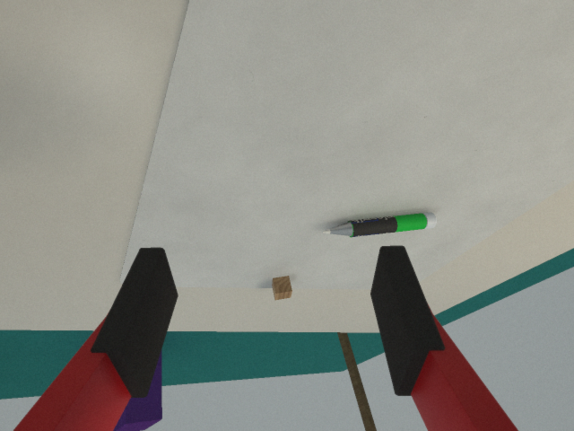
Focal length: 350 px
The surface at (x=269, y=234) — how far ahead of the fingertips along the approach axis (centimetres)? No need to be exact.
16 centimeters.
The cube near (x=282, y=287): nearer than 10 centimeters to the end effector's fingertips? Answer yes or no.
No.
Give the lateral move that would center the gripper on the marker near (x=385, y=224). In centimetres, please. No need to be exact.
10 centimeters right.
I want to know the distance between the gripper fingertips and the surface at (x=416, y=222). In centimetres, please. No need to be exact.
25 centimeters.
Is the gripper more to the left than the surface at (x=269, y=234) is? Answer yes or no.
No.
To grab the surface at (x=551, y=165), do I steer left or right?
Right.
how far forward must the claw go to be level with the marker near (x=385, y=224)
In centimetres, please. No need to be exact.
17 centimeters.
